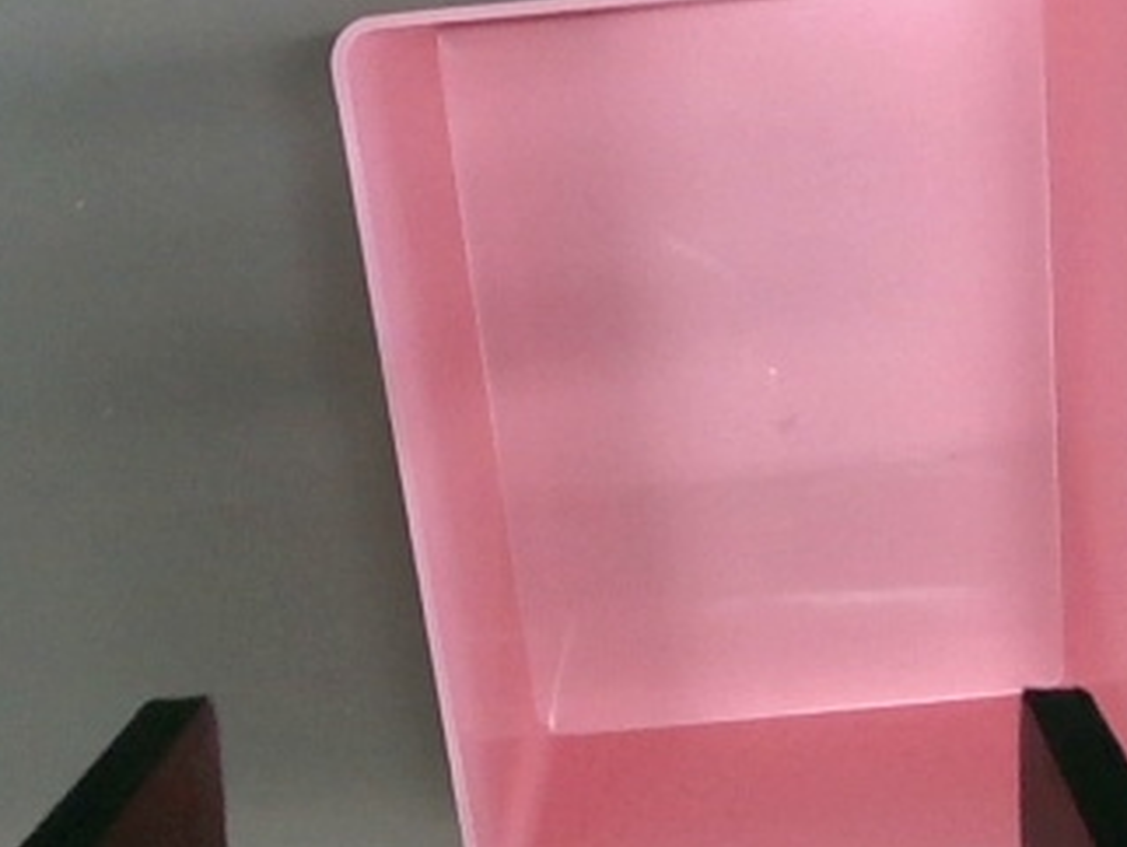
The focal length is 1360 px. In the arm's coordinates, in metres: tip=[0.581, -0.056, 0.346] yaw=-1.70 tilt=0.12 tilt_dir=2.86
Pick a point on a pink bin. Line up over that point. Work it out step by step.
Pink bin: pixel (768, 271)
Going straight down, the gripper lands at: (689, 164)
Gap right in the picture ~ 0.029 m
Gap up in the picture ~ -0.041 m
Picture right, in the arm's axes = (cos(yaw), sin(yaw)) = (cos(-1.70), sin(-1.70)) = (-0.129, -0.992)
Picture up, in the arm's axes = (-sin(yaw), cos(yaw)) = (0.992, -0.129)
Move = gap right * picture right + gap up * picture up = 0.029 * (-0.129, -0.992) + (-0.041) * (0.992, -0.129) = (-0.044, -0.023) m
New position = tip + move = (0.581, -0.056) + (-0.044, -0.023) = (0.537, -0.079) m
Length of the move = sqrt((-0.044)**2 + (-0.023)**2) = 0.050 m
Lined up before the move (within 0.02 m)? 0.050 >= 0.02, so no
